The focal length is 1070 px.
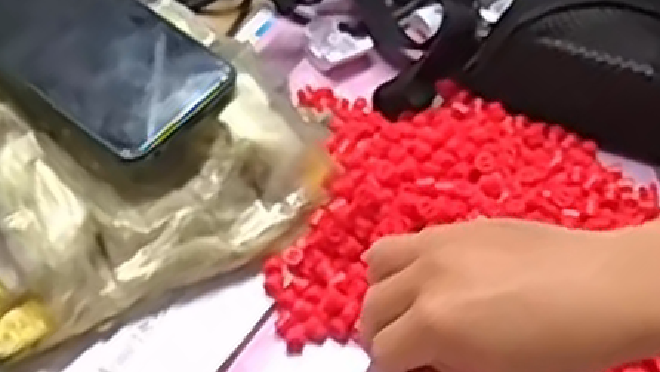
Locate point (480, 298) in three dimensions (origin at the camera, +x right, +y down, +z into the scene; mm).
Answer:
(55, 41, 395)

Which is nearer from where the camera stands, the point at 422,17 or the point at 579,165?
the point at 579,165

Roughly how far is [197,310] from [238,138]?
83 mm

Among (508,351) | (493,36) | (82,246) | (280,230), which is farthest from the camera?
(493,36)

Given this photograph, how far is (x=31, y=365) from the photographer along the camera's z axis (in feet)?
1.497

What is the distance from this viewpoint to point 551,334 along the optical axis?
0.391 metres

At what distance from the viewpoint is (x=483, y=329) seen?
15.57 inches

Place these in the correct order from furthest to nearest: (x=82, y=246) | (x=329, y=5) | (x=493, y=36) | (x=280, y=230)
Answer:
1. (x=329, y=5)
2. (x=493, y=36)
3. (x=280, y=230)
4. (x=82, y=246)

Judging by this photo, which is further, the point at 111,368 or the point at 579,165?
the point at 579,165

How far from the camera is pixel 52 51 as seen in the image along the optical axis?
0.509 metres

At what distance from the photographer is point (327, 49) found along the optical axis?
0.617m

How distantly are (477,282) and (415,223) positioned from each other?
0.107m

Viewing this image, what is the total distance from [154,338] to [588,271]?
0.630 ft

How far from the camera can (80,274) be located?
45.4 centimetres

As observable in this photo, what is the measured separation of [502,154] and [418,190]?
5.4cm

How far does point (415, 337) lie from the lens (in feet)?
1.336

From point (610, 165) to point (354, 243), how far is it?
152mm

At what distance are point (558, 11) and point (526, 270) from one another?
0.684ft

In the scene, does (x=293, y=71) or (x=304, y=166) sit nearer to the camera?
(x=304, y=166)

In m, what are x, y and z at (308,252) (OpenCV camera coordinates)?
(-0.010, 0.031, 0.503)

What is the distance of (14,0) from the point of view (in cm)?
52.1

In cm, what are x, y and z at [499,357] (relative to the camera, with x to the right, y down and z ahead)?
(6.2, 6.3, 39.7)

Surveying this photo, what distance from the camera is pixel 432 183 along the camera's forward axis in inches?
20.26
